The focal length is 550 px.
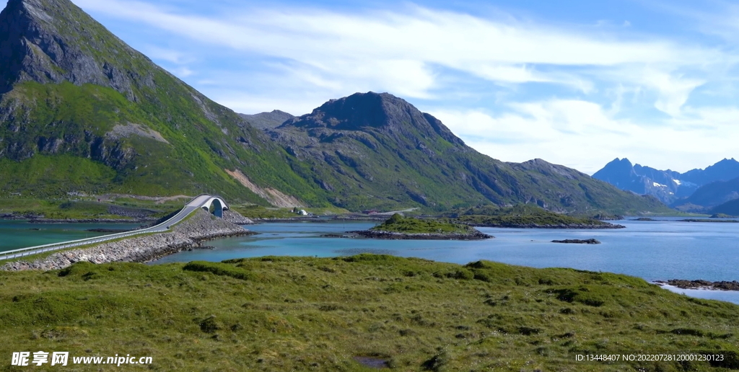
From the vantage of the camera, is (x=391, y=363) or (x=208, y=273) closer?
(x=391, y=363)

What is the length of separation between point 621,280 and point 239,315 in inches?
1740

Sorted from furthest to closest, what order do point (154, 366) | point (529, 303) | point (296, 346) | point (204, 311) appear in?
1. point (529, 303)
2. point (204, 311)
3. point (296, 346)
4. point (154, 366)

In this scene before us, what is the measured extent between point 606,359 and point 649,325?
39.9ft

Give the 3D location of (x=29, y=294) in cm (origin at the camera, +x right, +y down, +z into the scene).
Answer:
(-2247, 719, 3669)

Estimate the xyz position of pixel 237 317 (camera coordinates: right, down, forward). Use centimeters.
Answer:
(-830, 830, 3494)

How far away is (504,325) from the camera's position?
36781 millimetres

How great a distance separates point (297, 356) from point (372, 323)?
9820mm

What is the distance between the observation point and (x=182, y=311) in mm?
36312

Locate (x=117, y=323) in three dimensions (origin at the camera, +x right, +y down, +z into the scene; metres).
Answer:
(-15.11, 8.26, 33.31)

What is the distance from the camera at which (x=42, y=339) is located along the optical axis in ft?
94.1

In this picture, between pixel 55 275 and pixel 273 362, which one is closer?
pixel 273 362

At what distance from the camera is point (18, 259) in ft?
206

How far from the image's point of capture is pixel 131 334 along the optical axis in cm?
3133

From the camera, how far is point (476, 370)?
24.9 m

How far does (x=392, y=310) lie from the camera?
41344mm

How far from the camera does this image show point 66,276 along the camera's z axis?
4966 cm

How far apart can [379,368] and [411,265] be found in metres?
39.8

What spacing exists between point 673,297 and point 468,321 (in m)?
25.1

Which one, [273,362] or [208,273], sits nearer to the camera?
[273,362]

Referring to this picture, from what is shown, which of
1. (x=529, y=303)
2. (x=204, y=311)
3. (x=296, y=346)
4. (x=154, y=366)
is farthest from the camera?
(x=529, y=303)

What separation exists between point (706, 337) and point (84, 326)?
117 ft

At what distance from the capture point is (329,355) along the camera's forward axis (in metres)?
28.7
